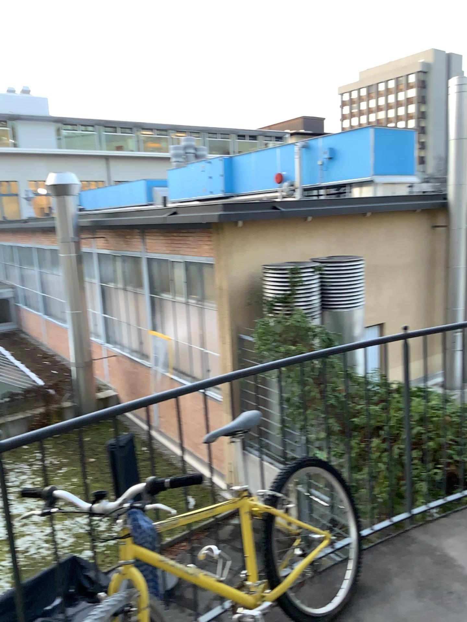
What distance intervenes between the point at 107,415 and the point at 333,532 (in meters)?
1.13

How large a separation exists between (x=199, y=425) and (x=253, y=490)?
33 centimetres

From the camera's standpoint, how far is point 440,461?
2.79m

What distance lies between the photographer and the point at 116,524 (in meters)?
1.76

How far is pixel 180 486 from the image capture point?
56.3 inches

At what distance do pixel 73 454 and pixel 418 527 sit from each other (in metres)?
1.87

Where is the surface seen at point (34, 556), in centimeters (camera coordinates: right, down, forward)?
(-60, 76, 155)

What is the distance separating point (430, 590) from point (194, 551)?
3.52ft

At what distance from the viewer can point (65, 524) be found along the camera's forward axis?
65.3 inches

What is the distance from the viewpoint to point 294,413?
226cm

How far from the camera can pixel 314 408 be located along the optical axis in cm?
232

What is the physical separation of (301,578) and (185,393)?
1004mm

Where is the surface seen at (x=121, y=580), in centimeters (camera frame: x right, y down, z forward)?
(-33, 82, 152)

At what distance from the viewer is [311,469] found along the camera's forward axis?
2.25 meters

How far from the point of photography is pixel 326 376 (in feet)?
7.69

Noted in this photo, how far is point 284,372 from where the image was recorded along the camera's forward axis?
87.2 inches

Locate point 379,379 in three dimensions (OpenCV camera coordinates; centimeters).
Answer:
(72, 36, 251)
